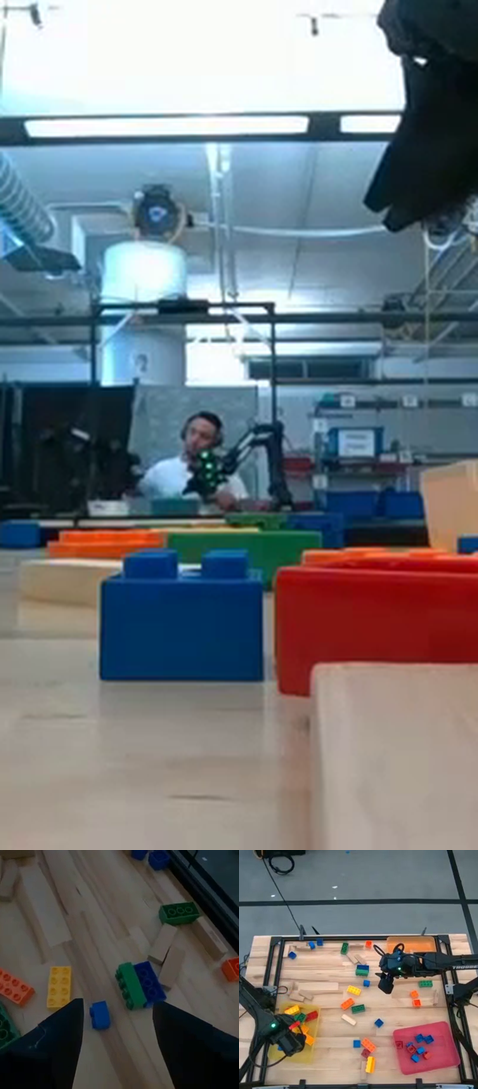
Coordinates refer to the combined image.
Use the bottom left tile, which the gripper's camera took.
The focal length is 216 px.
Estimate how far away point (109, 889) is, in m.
0.423
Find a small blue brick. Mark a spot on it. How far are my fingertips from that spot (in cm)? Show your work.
Where the fingertips would meet: at (121, 1007), depth ≈ 10.9 cm
Small blue brick: at (99, 1015), depth ≈ 28.4 cm
Ahead = object depth - fingertip depth = 28.4 - 10.9 = 17.5 cm
Right of the fingertips ≈ -1.1 cm
Down from the fingertips ≈ 4.0 cm
Straight-line distance = sqrt(ahead^2 + right^2 + down^2) = sqrt(17.5^2 + (-1.1)^2 + 4.0^2) = 18.0 cm
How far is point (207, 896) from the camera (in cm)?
40.4
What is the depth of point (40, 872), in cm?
43.4
